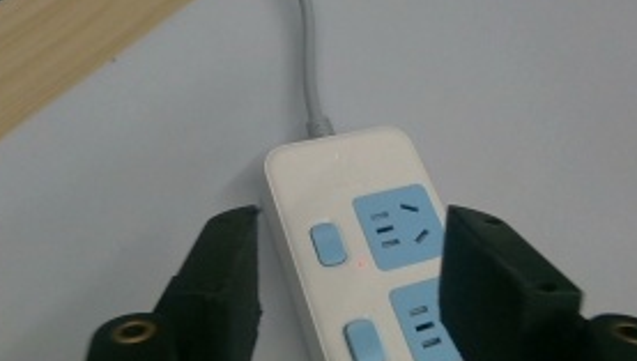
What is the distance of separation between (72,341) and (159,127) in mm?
108

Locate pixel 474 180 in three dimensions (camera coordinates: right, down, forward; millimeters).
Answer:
(81, 0, 263)

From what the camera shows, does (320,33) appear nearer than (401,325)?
No

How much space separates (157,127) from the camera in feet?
0.814

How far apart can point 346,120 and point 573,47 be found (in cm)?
16.7

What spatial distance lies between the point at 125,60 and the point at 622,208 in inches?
10.86

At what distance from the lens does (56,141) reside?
0.236 meters

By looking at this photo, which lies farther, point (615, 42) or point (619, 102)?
point (615, 42)

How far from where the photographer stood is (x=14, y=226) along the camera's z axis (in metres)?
0.213

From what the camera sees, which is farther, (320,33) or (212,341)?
(320,33)

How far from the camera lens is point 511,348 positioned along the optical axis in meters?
0.075

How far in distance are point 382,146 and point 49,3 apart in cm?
22.9

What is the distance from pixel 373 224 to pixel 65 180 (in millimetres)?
142

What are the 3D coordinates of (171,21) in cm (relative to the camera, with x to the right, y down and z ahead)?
(-8.3, -8.9, 28.4)

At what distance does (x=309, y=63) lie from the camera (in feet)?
0.903

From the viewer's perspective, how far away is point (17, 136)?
23.4cm

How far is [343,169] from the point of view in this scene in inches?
8.58

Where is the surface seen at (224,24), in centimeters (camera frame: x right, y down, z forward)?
(-5.4, -8.8, 28.9)

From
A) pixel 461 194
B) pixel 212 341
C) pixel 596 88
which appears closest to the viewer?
pixel 212 341

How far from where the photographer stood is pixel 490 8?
0.331 metres

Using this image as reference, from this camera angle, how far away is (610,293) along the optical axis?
9.56 inches

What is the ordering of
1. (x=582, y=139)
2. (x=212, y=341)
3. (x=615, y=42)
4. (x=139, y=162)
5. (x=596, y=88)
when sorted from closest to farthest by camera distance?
(x=212, y=341) → (x=139, y=162) → (x=582, y=139) → (x=596, y=88) → (x=615, y=42)

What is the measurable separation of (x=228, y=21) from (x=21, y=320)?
188 mm
